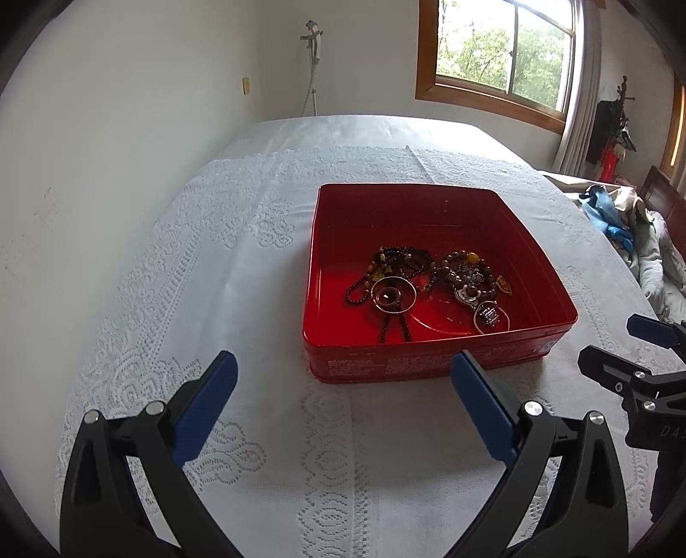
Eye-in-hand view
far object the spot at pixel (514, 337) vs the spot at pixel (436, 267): The spot at pixel (436, 267).
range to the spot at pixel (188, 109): 21.0 inches.
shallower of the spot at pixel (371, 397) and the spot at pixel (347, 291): The spot at pixel (371, 397).
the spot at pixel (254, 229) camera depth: 14.6 inches.
